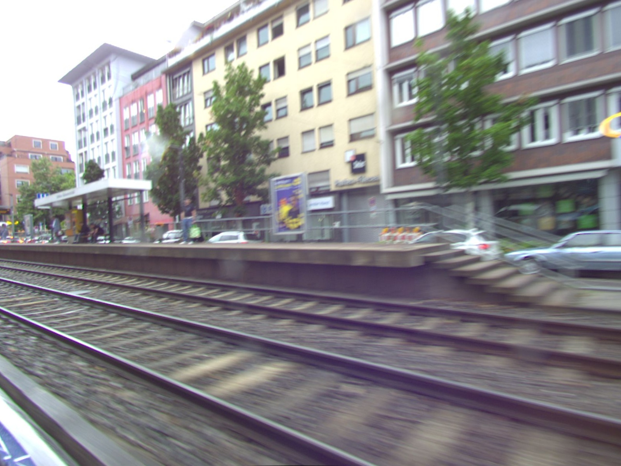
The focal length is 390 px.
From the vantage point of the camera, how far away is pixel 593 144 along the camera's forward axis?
15.9 m

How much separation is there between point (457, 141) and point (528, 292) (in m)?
10.4

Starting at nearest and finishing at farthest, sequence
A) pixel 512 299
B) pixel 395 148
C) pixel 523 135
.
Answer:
pixel 512 299 → pixel 523 135 → pixel 395 148

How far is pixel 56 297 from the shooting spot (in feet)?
30.4

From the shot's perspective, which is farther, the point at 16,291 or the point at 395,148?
the point at 395,148

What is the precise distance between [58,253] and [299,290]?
1866 centimetres

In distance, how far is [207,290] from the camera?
10.1 metres

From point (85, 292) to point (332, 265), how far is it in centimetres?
636

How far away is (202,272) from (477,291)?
8836 millimetres

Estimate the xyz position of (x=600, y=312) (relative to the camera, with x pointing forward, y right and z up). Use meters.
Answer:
(6.10, 4.44, -1.18)

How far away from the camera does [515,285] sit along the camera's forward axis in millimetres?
6872

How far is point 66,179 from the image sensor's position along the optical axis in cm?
6520

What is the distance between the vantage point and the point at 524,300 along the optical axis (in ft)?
23.1

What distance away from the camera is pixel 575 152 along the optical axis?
16247 millimetres

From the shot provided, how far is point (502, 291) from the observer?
7.26 metres

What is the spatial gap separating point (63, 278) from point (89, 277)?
2.91 ft

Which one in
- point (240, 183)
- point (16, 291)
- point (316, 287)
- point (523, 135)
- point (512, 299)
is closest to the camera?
point (512, 299)

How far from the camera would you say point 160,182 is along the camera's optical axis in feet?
95.3

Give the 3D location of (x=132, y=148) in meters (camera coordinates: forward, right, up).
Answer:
(40.26, -18.80, 8.63)

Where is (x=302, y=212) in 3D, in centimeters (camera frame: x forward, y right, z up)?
(1218, -26, 62)

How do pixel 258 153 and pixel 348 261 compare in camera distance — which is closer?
pixel 348 261

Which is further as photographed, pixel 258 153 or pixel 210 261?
pixel 258 153

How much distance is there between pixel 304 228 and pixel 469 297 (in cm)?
574
